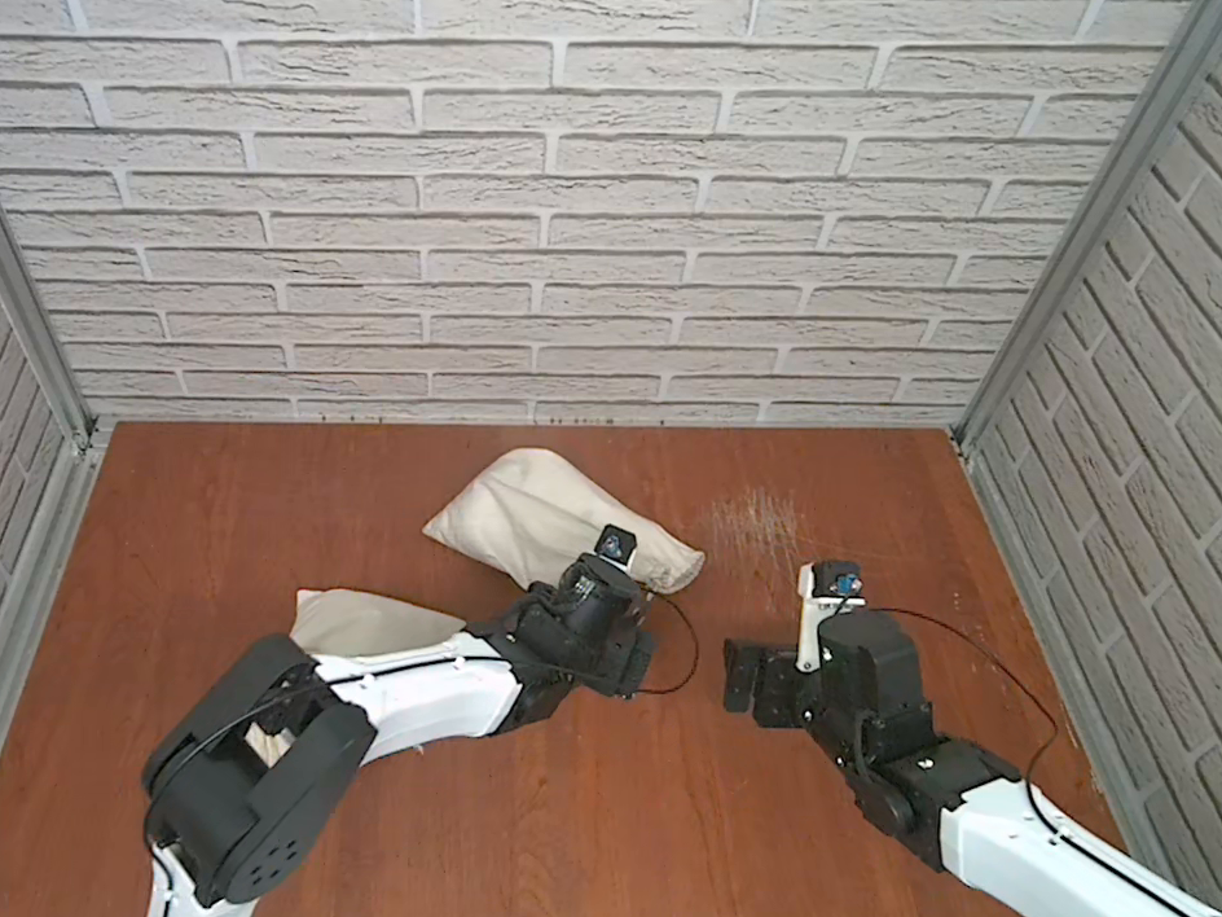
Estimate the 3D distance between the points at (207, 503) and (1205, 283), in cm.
106.9
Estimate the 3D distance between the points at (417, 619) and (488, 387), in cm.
37.6
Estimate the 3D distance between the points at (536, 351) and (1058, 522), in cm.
64.6
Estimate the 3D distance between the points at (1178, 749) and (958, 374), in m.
0.508
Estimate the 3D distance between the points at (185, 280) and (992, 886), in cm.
97.8
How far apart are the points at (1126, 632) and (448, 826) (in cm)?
72.9
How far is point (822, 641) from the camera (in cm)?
68.0
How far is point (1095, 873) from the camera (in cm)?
51.9
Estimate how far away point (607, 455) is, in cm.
121.3
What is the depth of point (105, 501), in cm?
115.6
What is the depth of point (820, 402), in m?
1.237
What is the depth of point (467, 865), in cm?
87.6
